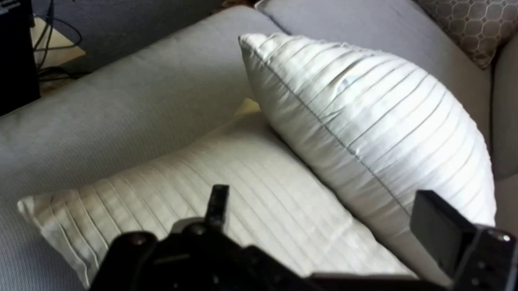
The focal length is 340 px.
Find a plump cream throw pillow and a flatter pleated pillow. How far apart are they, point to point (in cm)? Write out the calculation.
Plump cream throw pillow: pixel (369, 130), depth ≈ 28.9 cm
Flatter pleated pillow: pixel (266, 200), depth ≈ 27.8 cm
Difference across the image ≈ 10.5 cm
Depth difference = 28.9 − 27.8 = 1.1 cm
Total distance = √(difference across the image² + depth difference²) = √(10.5² + 1.1²) = 10.6 cm
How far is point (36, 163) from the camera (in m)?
0.368
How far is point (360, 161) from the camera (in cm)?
29.3
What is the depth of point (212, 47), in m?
0.585
